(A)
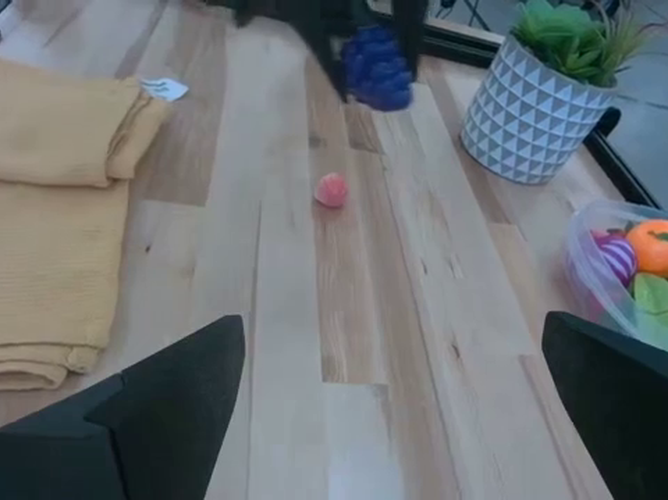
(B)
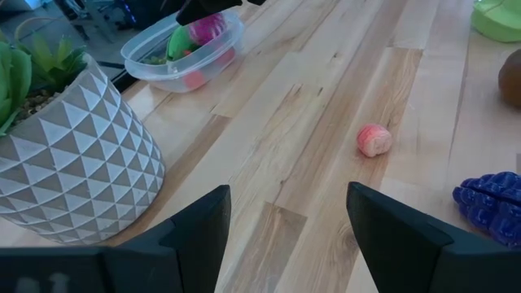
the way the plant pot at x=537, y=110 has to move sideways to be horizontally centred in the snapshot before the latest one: left.
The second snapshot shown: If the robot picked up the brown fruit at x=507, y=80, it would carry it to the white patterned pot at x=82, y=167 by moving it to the left in the frame.
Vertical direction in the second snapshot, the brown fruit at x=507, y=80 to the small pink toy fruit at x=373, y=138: down.
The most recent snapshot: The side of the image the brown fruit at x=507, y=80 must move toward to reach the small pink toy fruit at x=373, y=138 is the left.
